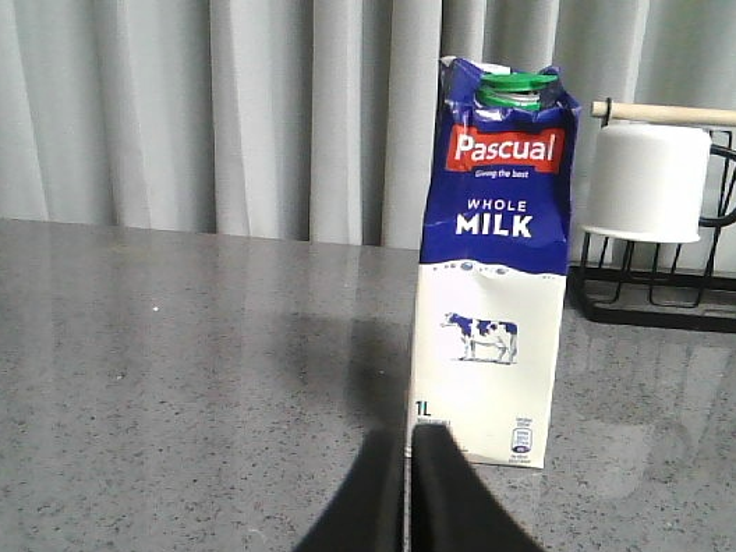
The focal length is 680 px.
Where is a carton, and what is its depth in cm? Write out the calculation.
Pixel: (492, 264)
Opposite edges: (474, 459), (513, 70)
Span in pixels = sqrt((513 - 474)^2 + (459 - 70)^2) = 391 px
Physical span: about 19.2 cm
Depth = focal length * physical span / span in pixels = 680 * 19.2 / 391 = 33.4 cm
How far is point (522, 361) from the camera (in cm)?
33.9
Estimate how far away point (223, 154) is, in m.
0.749
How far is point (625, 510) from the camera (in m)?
0.328
